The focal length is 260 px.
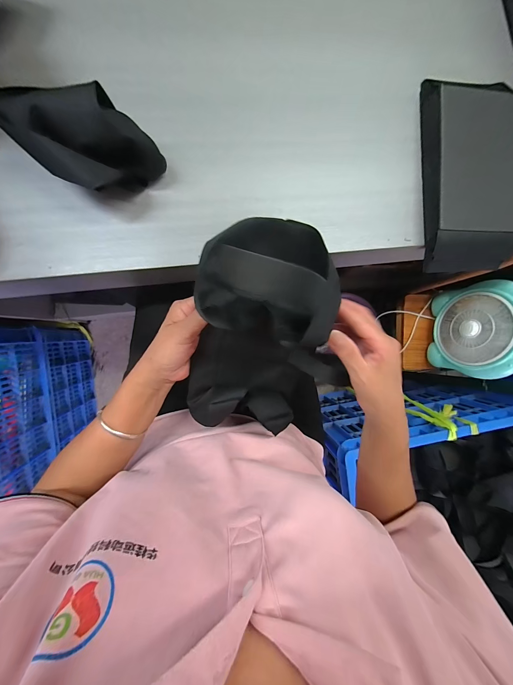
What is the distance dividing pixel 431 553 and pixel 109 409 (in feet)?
1.25

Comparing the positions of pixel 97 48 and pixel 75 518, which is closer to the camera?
pixel 75 518

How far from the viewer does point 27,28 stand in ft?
1.15

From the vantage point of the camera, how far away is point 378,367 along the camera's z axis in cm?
29.0

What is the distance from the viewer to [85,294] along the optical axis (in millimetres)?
874

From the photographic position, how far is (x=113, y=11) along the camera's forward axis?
0.37m

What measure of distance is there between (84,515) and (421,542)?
1.118 ft

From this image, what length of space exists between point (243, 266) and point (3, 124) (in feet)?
1.04

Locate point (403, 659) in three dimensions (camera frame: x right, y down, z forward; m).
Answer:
(0.089, 0.192, 0.159)

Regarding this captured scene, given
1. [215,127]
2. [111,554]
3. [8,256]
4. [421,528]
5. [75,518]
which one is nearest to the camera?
[111,554]

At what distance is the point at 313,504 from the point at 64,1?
71.4cm

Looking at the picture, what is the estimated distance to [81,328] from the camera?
3.266 feet

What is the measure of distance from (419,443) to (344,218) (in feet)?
1.91

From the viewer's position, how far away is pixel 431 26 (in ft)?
1.35

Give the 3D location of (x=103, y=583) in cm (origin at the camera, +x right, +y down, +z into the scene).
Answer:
(-9.7, 15.2, 16.6)

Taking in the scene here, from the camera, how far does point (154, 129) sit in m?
0.38

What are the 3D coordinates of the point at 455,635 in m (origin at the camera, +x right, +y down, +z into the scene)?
(0.142, 0.209, 0.187)

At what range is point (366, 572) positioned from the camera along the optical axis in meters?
0.20

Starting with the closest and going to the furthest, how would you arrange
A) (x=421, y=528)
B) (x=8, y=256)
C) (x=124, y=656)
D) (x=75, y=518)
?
(x=124, y=656)
(x=75, y=518)
(x=421, y=528)
(x=8, y=256)

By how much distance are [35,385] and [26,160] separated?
2.029ft

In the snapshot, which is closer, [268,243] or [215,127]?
[268,243]

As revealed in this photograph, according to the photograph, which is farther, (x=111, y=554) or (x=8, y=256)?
(x=8, y=256)

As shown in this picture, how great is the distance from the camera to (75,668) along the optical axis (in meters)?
0.13
